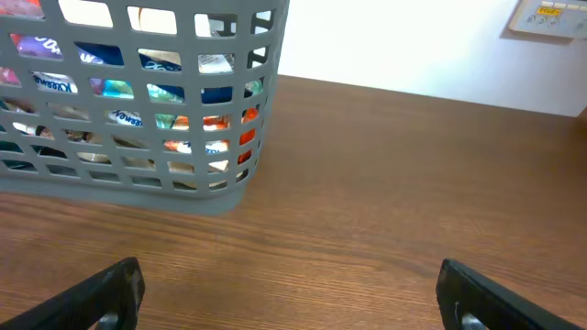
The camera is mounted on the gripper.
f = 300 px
The sideways correction needed to align the end effector with the large dark grey plastic basket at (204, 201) is 84 millimetres left.
From the viewpoint of this photo, the large dark grey plastic basket is 288 millimetres away.
